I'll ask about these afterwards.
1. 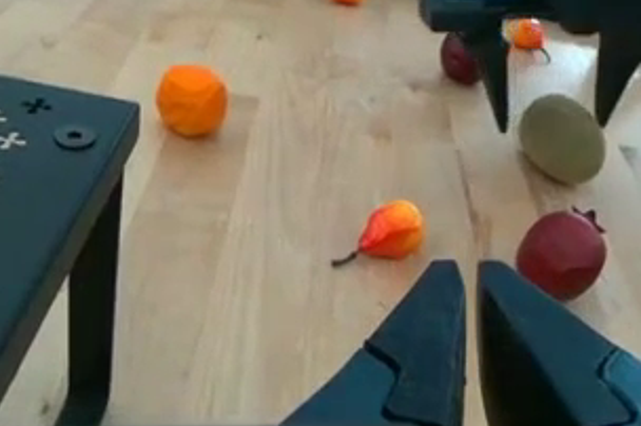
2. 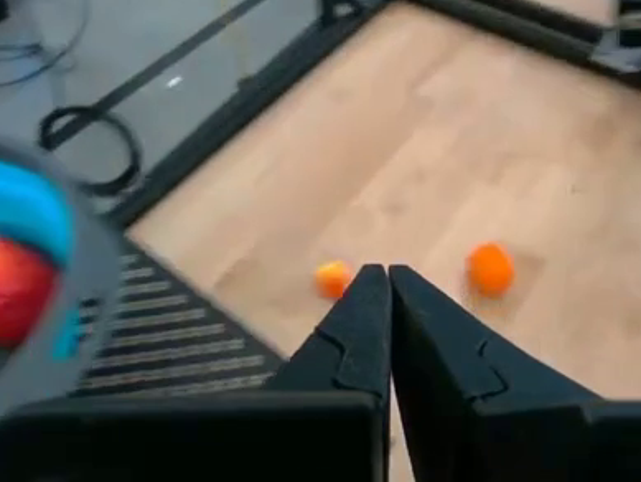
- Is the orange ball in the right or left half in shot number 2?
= right
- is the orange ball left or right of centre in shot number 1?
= left
